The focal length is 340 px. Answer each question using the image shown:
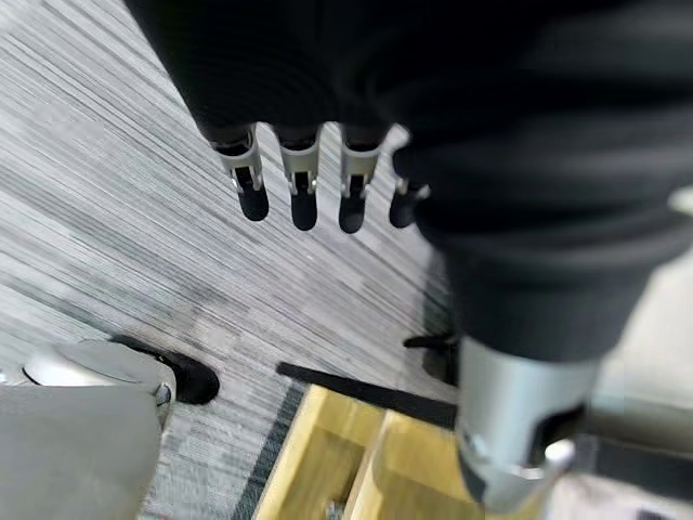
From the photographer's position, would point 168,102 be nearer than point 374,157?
No

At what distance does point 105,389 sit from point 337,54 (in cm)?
27.3

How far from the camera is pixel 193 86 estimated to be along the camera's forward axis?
0.07 metres

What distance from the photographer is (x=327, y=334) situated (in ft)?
2.24

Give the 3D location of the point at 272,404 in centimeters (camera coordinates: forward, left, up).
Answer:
(61.4, 14.6, -22.5)

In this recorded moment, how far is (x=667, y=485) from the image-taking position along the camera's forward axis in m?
0.17

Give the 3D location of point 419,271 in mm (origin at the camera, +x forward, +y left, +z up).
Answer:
(820, -162, 22)

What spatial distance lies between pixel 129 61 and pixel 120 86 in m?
0.05

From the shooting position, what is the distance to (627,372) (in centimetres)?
42.4

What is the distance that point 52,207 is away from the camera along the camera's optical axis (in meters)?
0.50

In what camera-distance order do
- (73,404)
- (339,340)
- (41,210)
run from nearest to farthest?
(73,404), (41,210), (339,340)

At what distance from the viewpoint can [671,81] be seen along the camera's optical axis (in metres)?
0.03

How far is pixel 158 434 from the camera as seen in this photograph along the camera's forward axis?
242mm

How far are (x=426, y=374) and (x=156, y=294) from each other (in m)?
0.59

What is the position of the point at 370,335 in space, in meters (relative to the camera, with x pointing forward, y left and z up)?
(0.735, -0.039, -0.120)

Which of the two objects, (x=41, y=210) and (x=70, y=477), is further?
(x=41, y=210)

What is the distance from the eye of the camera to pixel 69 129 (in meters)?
0.52

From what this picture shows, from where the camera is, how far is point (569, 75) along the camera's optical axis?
0.122 feet

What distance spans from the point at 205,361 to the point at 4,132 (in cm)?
44.1

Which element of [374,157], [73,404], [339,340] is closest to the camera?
[374,157]

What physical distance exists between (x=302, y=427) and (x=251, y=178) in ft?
1.53

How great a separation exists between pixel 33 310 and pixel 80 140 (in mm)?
265

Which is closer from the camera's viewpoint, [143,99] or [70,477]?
[70,477]
